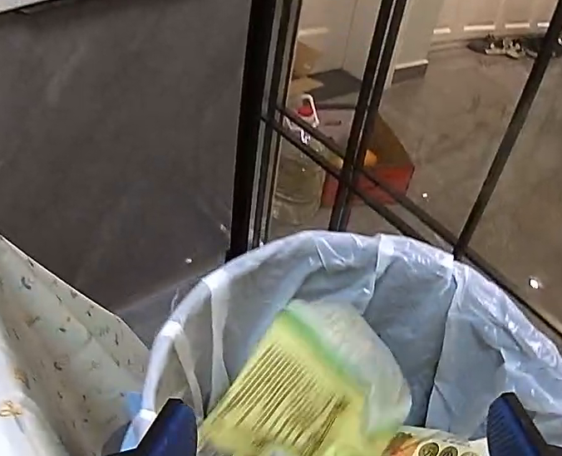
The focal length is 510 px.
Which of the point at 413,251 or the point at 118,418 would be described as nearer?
the point at 413,251

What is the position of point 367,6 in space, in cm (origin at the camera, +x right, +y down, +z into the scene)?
(12.7, -34.9, 73.9)

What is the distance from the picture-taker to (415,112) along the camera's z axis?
2.459 feet

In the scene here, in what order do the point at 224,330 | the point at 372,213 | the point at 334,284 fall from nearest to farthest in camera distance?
the point at 224,330, the point at 334,284, the point at 372,213

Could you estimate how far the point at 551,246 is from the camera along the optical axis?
2.048 feet

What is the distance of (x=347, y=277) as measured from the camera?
13.67 inches

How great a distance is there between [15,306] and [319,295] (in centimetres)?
26.3

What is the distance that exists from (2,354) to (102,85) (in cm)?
60.4

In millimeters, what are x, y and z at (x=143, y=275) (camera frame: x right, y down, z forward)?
(-310, 102, 1118)

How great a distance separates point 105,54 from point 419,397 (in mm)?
658

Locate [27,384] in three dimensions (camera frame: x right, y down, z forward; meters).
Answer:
(-0.145, 0.084, 0.254)

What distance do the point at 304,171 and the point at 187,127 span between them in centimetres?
25.4

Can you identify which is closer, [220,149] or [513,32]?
[513,32]

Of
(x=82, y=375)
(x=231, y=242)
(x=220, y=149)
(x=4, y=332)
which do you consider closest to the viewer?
(x=4, y=332)

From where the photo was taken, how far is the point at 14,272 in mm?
398

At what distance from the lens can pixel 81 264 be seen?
968 mm

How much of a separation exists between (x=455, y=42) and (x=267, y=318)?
493mm

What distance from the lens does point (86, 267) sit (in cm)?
98.4

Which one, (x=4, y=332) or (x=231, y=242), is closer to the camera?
(x=4, y=332)

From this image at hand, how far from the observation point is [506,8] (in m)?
0.549

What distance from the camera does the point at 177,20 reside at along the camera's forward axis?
77.4 centimetres

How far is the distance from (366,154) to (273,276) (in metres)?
0.581

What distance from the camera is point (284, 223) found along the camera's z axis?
1.202 m
